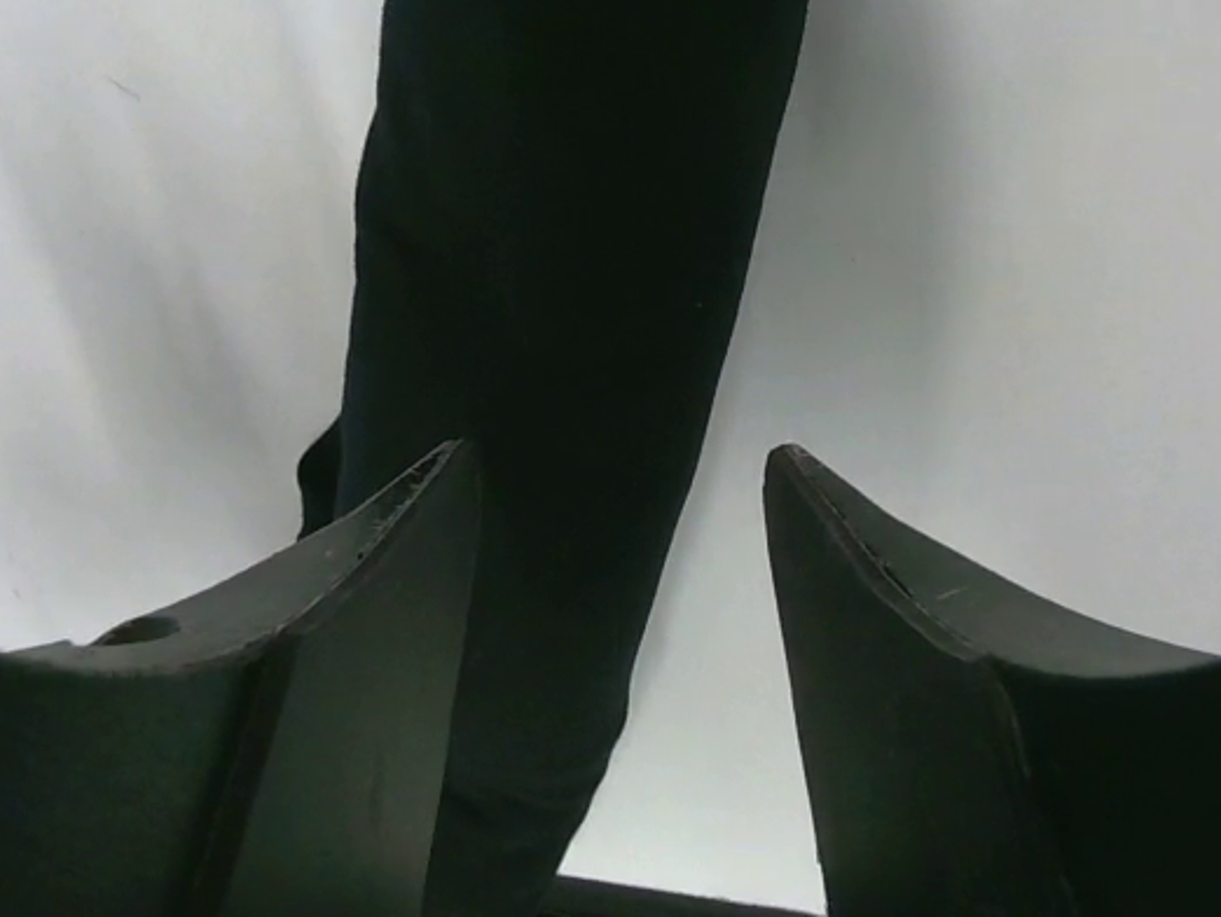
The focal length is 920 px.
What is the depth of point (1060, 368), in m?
0.18
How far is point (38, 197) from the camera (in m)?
0.28
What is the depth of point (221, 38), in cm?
23.7
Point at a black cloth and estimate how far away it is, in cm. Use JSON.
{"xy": [595, 10], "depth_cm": 17.0}
